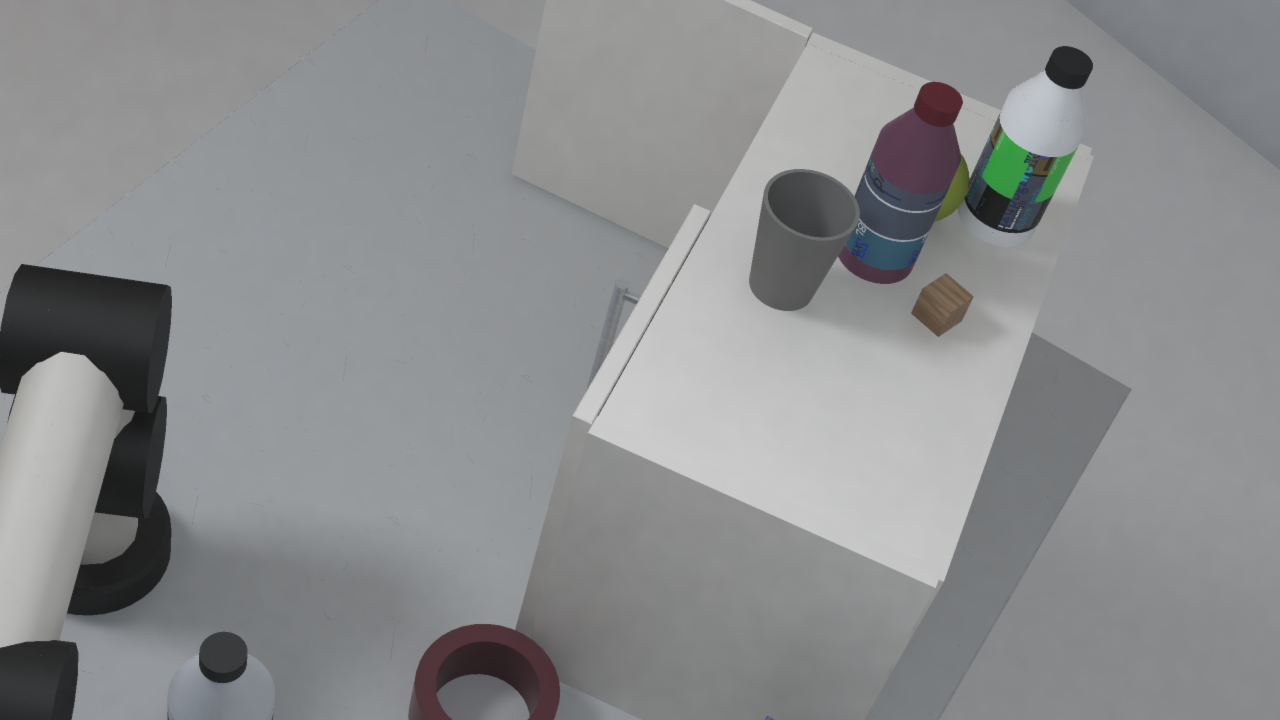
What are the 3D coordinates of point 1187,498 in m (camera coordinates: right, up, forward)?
(0.794, -0.201, 2.686)

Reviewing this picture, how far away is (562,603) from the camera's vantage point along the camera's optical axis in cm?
133.7

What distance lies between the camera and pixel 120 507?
1.283 meters

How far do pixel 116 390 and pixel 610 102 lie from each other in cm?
58.2

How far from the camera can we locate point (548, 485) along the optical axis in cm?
152.6

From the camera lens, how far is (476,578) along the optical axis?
1455 mm

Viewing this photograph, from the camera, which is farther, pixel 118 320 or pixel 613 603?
pixel 613 603

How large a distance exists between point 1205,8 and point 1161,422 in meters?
0.838

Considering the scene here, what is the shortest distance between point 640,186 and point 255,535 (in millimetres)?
486

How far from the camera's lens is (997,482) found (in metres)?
1.622

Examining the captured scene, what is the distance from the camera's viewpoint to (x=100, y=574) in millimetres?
1353

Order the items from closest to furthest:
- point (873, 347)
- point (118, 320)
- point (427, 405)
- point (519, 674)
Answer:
point (118, 320) < point (873, 347) < point (519, 674) < point (427, 405)

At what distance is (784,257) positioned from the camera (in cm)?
125.0

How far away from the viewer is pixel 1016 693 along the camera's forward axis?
241.2cm

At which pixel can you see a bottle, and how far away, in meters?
(1028,151), 1.312 meters

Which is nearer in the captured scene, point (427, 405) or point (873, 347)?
point (873, 347)

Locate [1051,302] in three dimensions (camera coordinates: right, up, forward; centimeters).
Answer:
(64.3, 9.0, 289.3)

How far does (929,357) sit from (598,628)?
1.010 feet
